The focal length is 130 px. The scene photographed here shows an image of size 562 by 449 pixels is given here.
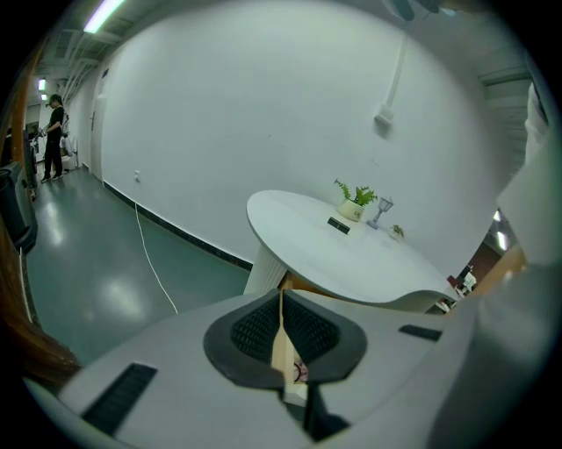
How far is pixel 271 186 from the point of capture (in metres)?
0.74

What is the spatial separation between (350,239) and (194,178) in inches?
38.86

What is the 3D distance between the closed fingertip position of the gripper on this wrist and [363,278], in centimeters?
19.6

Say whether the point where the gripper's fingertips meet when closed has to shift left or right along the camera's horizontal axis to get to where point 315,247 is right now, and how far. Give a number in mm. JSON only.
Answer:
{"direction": "right", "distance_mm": 61}

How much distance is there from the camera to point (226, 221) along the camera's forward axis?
0.89 meters

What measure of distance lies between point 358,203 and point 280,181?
42.9 cm

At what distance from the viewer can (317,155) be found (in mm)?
645

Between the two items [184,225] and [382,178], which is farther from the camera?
[184,225]

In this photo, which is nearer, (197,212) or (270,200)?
(270,200)

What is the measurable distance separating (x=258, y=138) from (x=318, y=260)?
715mm

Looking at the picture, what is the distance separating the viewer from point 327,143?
612mm

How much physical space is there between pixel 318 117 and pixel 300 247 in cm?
69.7

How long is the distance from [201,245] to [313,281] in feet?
3.67

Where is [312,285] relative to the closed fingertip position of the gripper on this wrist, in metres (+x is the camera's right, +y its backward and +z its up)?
(0.036, -0.068, -0.034)

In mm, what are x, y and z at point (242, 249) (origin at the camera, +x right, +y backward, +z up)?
(-289, -958, -186)

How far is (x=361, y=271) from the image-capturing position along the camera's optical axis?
24.2 cm

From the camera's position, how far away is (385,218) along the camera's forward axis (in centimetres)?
70.5

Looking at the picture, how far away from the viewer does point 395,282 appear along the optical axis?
0.808 feet

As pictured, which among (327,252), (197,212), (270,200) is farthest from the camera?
(197,212)

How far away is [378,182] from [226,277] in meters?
1.21

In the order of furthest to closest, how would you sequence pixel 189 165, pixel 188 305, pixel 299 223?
1. pixel 189 165
2. pixel 188 305
3. pixel 299 223

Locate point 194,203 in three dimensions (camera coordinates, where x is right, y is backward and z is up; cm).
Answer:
(-64.4, -87.4, 15.4)

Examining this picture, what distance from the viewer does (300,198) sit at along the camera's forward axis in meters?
0.58

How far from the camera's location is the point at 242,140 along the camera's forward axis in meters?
0.67

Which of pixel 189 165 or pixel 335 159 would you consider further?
pixel 189 165

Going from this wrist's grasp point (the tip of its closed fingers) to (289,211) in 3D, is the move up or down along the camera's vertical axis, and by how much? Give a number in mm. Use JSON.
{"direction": "up", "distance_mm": 91}

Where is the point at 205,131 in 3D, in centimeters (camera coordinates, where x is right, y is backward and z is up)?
(-47.3, -66.2, 58.7)
